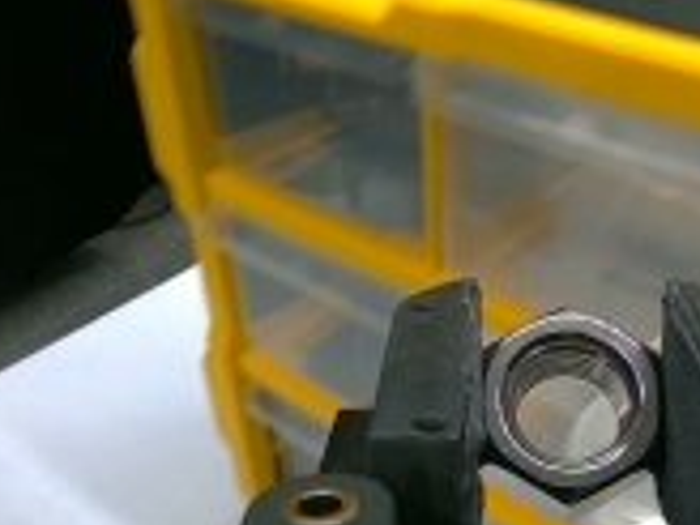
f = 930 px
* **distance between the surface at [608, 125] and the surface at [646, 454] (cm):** 16
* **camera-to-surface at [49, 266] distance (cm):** 167
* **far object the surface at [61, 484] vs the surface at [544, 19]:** surface at [61, 484]
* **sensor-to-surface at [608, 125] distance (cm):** 23
